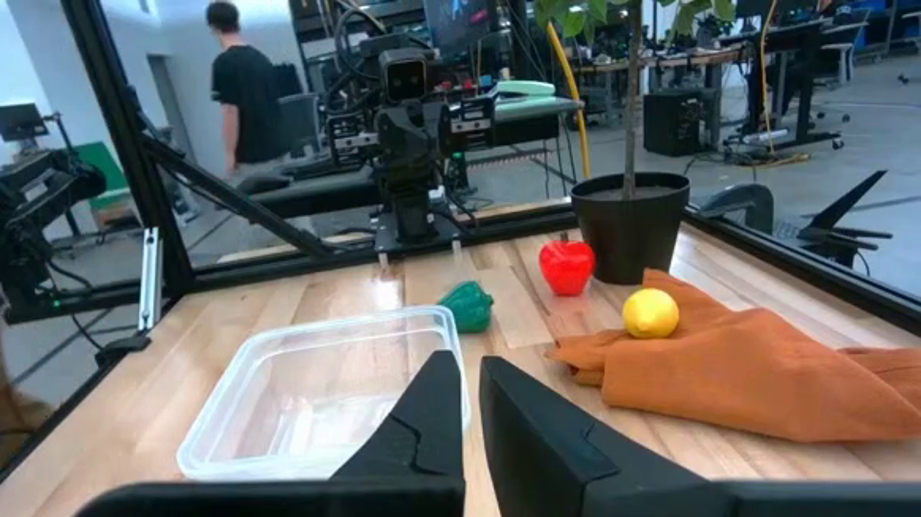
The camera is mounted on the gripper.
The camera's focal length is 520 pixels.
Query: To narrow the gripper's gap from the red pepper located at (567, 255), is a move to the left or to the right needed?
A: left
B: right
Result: B
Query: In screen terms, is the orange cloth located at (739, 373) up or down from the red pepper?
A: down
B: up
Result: A
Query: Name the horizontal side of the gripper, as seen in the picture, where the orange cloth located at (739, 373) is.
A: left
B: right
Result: B
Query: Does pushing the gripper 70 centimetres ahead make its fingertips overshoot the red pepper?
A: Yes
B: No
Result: A
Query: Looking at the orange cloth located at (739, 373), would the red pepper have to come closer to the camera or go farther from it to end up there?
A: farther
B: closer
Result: B
